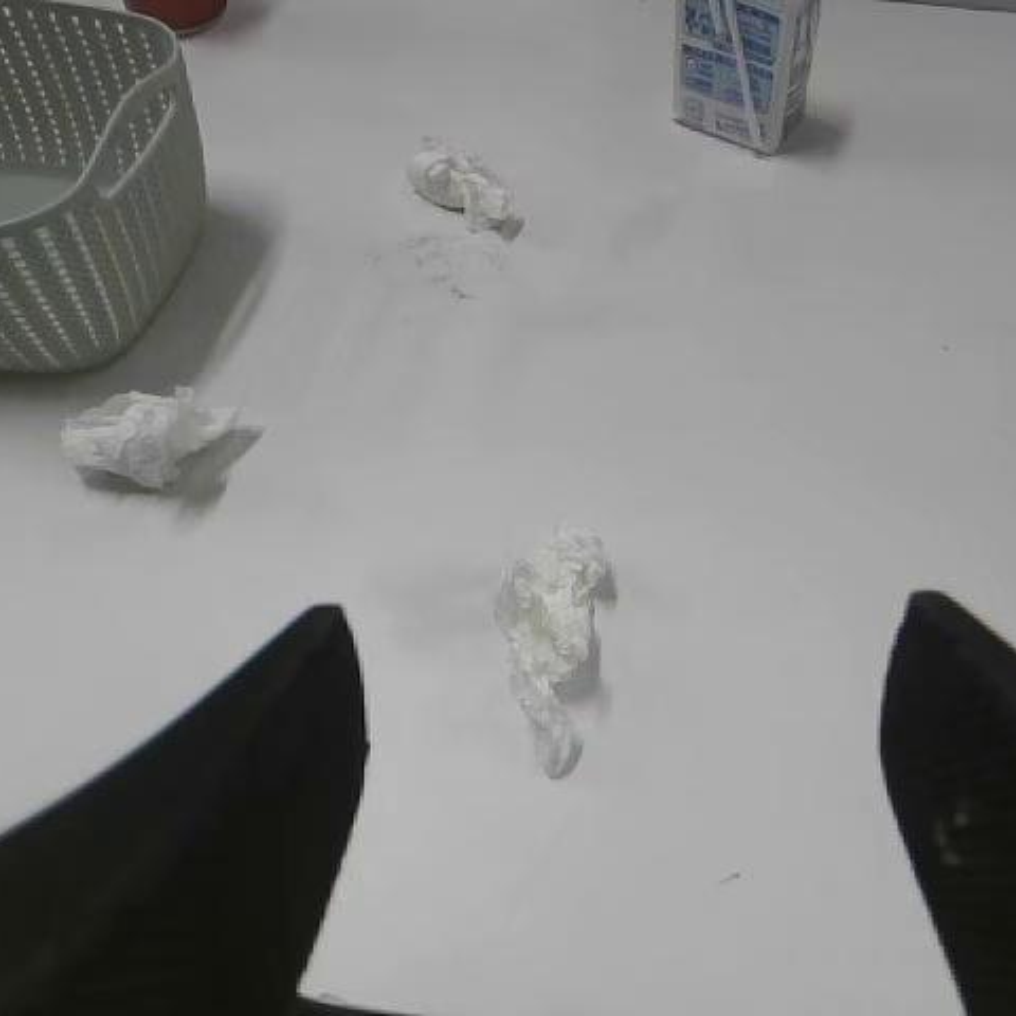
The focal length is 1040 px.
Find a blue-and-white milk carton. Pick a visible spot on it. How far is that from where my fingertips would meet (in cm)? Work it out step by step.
Where the fingertips would meet: at (629, 687), depth ≈ 12.1 cm
Blue-and-white milk carton: at (744, 68), depth ≈ 50.4 cm
Ahead = object depth - fingertip depth = 50.4 - 12.1 = 38.3 cm
Right of the fingertips ≈ 5.2 cm
Down from the fingertips ≈ -21.9 cm
Total distance = sqrt(ahead^2 + right^2 + down^2) = sqrt(38.3^2 + 5.2^2 + (-21.9)^2) = 44.4 cm
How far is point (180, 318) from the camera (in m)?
0.457
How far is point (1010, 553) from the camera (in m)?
0.382
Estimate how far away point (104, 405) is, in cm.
40.2
